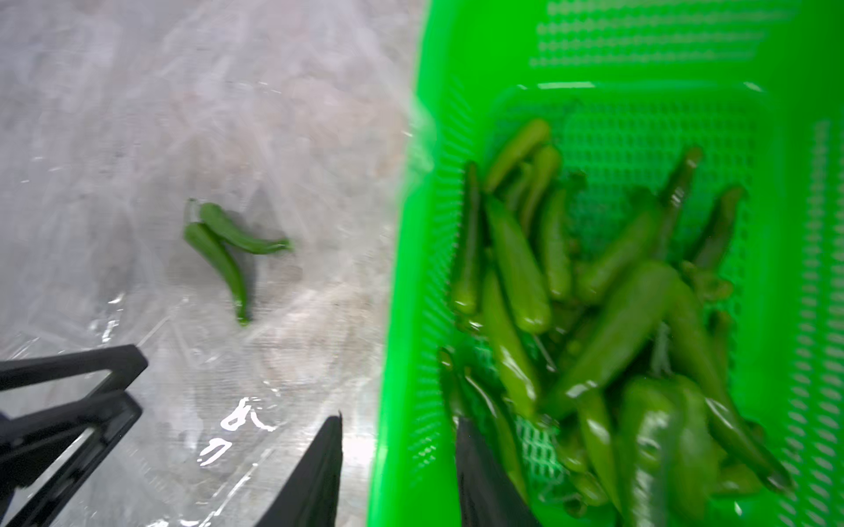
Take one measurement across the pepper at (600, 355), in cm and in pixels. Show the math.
Physical span ~ 9.2 cm
Edges: (557, 417), (666, 263)
Span in pixels = sqrt((666 - 557)**2 + (417 - 263)**2) = 189 px
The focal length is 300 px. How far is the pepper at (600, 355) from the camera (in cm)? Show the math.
Distance = focal length * physical span / span in pixels = 300 * 9.2 / 189 = 14.6 cm
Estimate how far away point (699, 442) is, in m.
0.136
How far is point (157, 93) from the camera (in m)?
0.328
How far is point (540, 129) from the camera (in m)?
0.211
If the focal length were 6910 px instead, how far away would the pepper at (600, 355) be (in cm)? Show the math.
Distance = focal length * physical span / span in pixels = 6910 * 9.2 / 189 = 336.4 cm
